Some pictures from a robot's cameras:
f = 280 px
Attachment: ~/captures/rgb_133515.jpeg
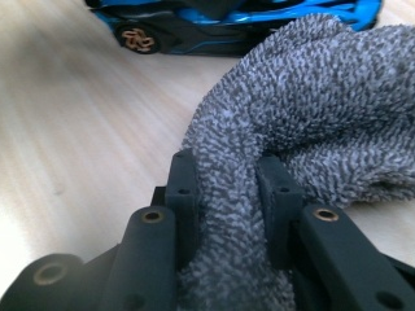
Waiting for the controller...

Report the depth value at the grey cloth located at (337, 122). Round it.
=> 9 cm.
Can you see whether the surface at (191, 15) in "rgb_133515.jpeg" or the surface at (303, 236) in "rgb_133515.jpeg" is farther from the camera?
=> The surface at (191, 15) in "rgb_133515.jpeg".
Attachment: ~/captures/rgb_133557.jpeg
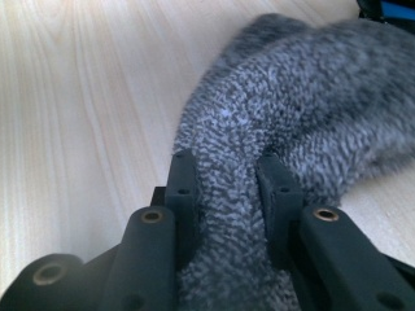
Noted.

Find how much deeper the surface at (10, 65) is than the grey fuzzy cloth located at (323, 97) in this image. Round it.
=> 10 cm.
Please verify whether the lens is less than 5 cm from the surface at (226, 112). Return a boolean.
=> False
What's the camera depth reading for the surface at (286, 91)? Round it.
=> 9 cm.
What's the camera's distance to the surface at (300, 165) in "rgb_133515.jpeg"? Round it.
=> 9 cm.
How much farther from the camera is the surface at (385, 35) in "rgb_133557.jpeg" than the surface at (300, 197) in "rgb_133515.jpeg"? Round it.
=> 2 cm.
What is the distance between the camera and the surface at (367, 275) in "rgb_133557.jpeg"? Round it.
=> 5 cm.
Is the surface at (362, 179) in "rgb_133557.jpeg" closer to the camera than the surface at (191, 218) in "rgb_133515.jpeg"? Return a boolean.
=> False
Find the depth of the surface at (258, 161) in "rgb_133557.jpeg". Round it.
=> 9 cm.
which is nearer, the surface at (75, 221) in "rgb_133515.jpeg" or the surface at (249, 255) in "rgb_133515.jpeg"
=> The surface at (249, 255) in "rgb_133515.jpeg".
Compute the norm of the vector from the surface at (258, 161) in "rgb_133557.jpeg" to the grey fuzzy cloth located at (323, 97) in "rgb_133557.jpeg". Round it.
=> 3 cm.
